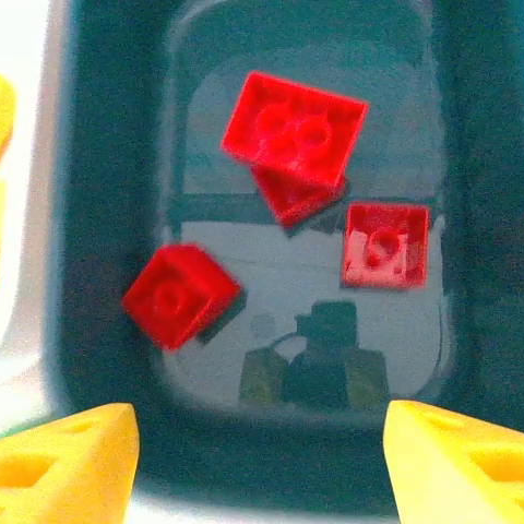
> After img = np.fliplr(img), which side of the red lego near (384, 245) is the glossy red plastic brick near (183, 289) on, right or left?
right
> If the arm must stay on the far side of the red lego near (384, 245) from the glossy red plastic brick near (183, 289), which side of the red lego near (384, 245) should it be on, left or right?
right
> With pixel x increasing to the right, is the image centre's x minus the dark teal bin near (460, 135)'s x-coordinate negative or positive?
negative
